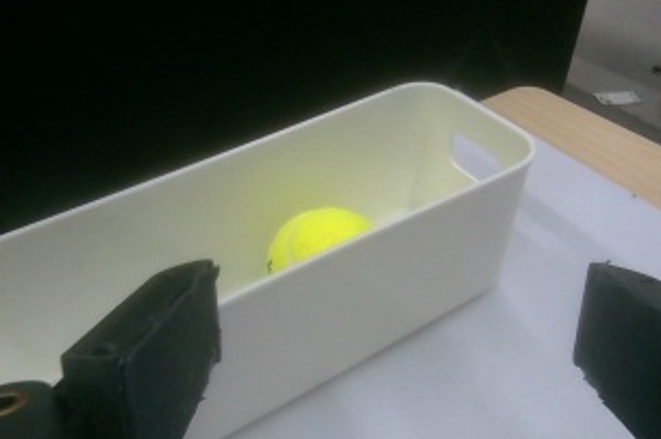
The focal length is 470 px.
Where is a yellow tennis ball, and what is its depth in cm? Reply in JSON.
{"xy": [318, 233], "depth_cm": 24.2}
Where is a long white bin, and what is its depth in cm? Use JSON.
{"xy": [372, 305], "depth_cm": 21.9}
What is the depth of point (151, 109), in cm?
99.0
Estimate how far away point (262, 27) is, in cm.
99.8
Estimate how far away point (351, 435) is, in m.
0.229
